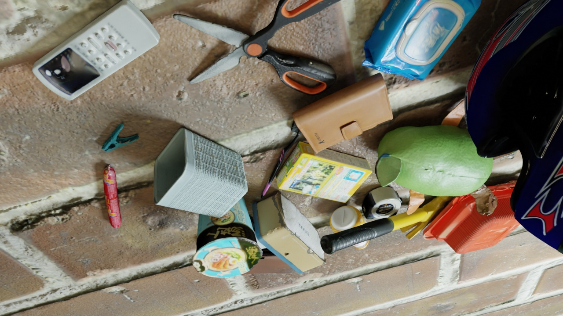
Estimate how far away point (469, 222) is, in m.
0.765
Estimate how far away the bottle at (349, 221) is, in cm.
78.7
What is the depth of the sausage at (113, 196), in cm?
65.0
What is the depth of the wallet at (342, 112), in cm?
58.1
